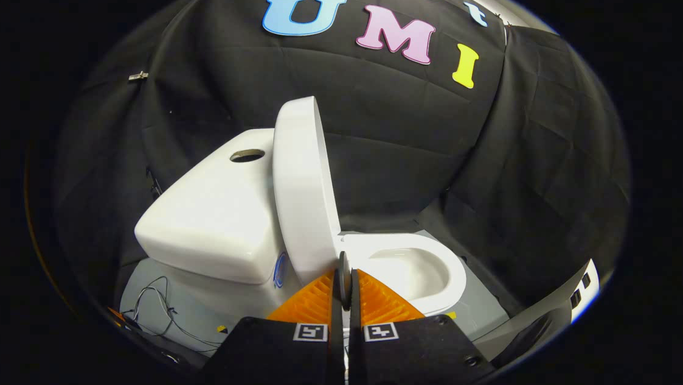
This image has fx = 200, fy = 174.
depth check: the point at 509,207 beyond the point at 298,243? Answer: Yep
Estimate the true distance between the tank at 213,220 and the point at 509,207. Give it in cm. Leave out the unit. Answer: 121.6
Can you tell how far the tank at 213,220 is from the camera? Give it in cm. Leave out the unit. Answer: 11.4
